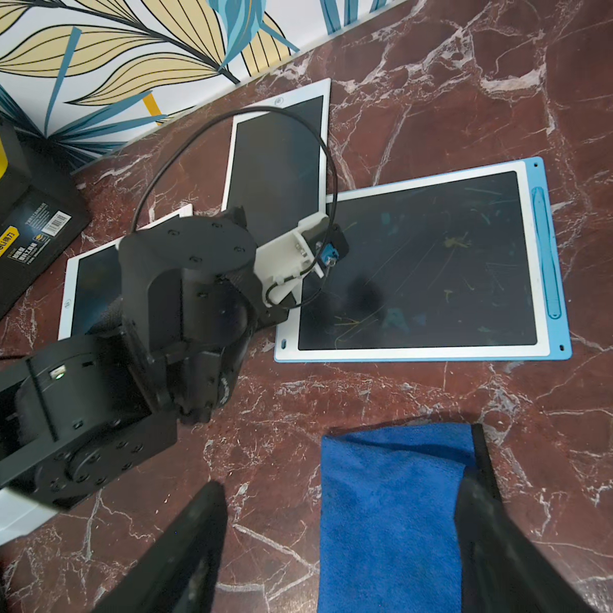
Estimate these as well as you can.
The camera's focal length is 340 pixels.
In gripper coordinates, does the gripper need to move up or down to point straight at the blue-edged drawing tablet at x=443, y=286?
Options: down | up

down

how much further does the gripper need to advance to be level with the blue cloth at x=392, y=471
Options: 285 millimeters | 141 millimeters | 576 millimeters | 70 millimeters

141 millimeters

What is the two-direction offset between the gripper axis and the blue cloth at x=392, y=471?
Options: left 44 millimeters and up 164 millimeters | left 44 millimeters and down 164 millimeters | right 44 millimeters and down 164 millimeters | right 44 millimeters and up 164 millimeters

right 44 millimeters and down 164 millimeters

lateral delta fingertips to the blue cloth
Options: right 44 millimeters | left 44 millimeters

right 44 millimeters

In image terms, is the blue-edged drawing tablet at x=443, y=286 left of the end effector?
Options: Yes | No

No

